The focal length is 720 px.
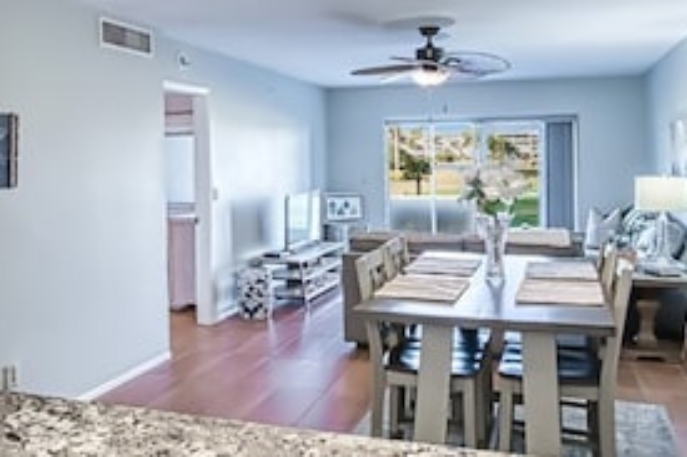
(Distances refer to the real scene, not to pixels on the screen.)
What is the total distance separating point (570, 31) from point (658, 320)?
2219mm

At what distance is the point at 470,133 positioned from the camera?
9.07m

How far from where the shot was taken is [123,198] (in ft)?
15.2

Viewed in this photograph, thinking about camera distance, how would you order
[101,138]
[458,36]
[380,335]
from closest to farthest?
1. [380,335]
2. [101,138]
3. [458,36]

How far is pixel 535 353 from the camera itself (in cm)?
308

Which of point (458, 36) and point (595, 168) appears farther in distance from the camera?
point (595, 168)

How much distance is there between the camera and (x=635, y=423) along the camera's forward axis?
408 centimetres

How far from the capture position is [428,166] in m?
9.21

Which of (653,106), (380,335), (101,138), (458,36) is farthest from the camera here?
(653,106)

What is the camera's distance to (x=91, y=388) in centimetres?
431

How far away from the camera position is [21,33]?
3.53 meters

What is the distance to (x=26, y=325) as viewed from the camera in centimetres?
368

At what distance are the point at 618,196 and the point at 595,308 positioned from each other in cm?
588

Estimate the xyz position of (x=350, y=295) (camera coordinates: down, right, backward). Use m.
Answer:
(0.46, 0.03, -5.23)

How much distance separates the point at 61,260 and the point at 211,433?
313 centimetres

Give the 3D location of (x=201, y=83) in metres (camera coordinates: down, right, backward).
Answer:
(-1.19, -1.18, -5.70)

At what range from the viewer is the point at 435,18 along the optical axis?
15.0 feet

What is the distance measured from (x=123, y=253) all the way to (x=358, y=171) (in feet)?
16.6

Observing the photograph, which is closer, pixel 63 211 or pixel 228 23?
pixel 63 211

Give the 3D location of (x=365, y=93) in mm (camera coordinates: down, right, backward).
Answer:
(-1765, 257, -9227)

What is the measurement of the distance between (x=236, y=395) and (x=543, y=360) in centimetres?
199

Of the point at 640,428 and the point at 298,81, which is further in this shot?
the point at 298,81

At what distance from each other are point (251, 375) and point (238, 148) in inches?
97.8
